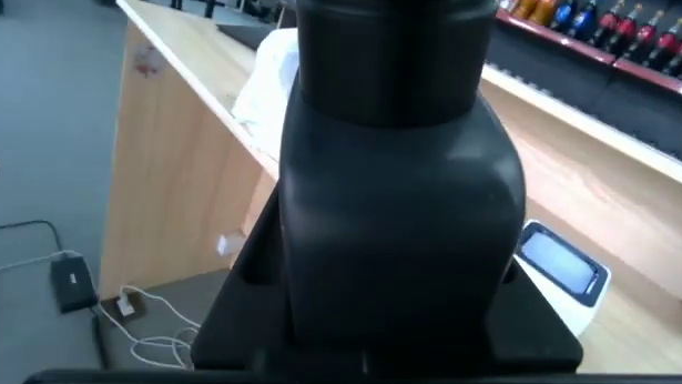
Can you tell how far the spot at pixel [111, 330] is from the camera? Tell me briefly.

From where the picture was taken, the spot at pixel [111, 330] is about 44.7 in away.

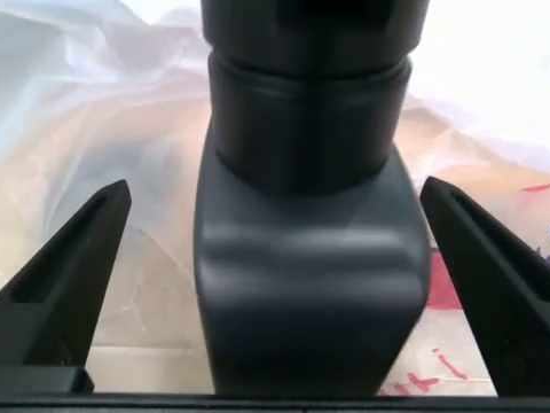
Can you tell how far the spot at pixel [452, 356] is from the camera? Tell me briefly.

From where the picture was taken, the spot at pixel [452, 356] is about 5.8 in away.

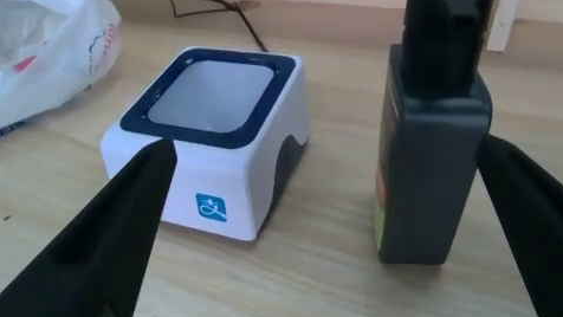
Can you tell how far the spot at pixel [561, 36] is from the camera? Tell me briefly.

From where the picture was taken, the spot at pixel [561, 36] is about 15.4 in away.

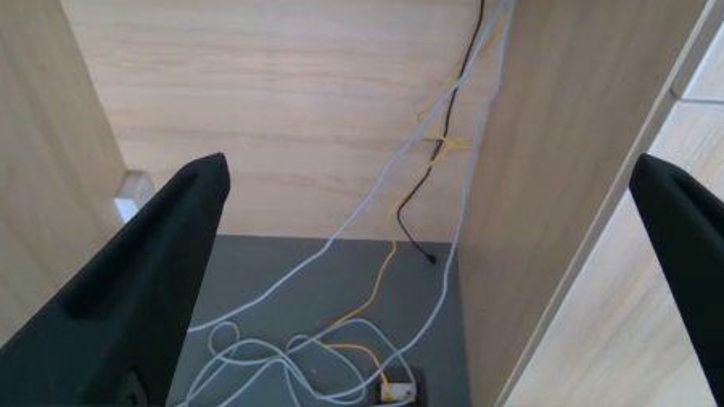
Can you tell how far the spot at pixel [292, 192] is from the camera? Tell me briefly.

From where the picture was taken, the spot at pixel [292, 192] is about 45.8 in away.

